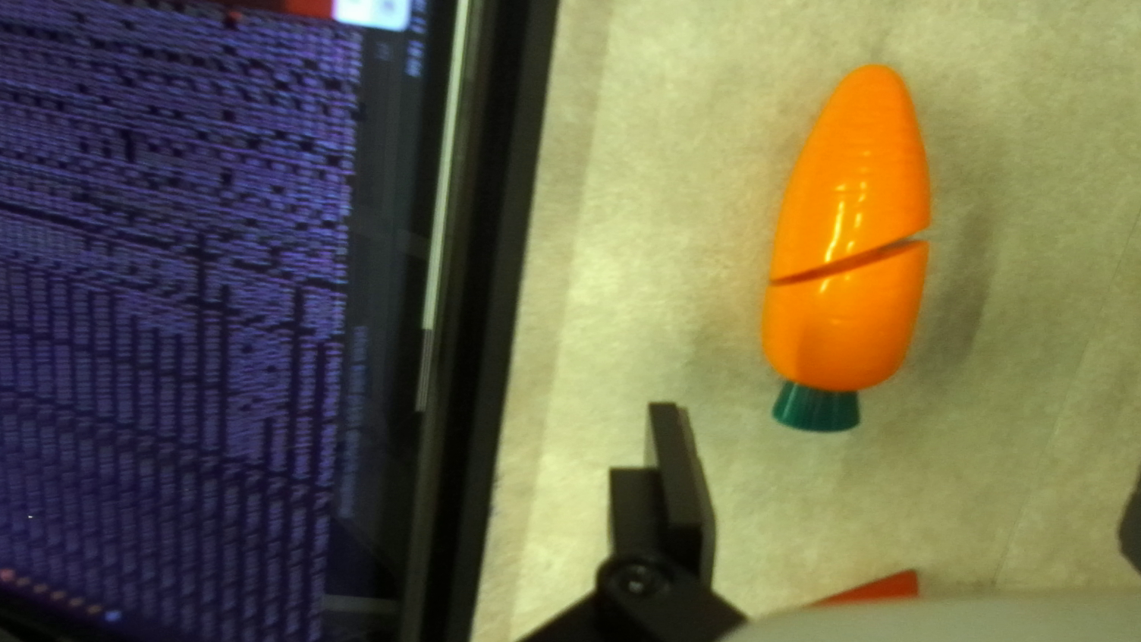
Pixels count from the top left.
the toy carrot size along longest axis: 8.3 centimeters.
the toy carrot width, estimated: 3.4 centimeters.
